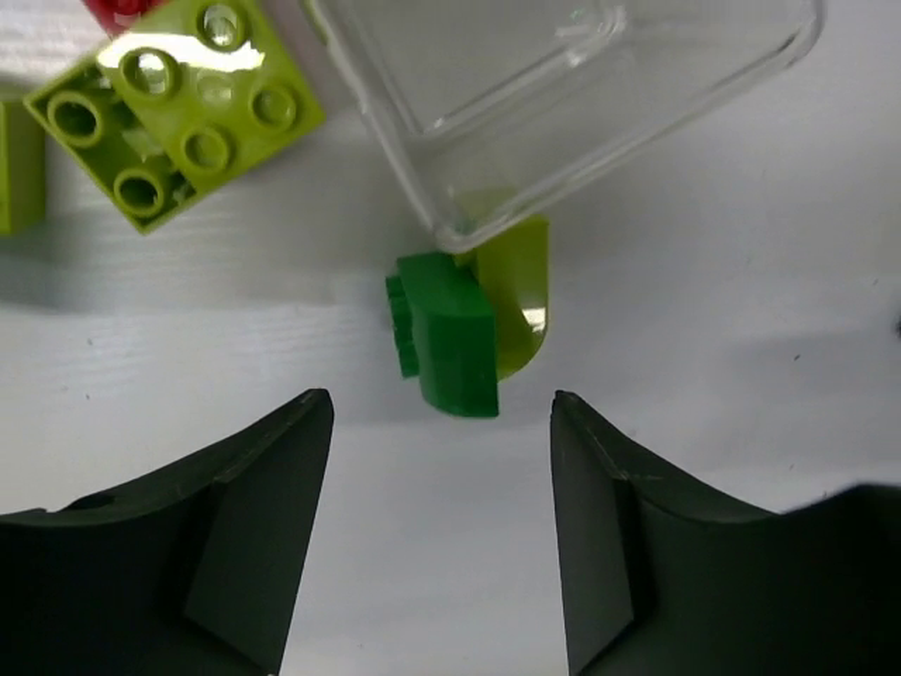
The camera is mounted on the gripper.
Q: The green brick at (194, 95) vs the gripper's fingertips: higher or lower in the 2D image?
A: higher
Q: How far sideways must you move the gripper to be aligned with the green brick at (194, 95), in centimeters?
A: left by 4.4
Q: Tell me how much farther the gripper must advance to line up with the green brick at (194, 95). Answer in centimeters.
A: 2.2
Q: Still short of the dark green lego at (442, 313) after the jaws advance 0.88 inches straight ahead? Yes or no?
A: no
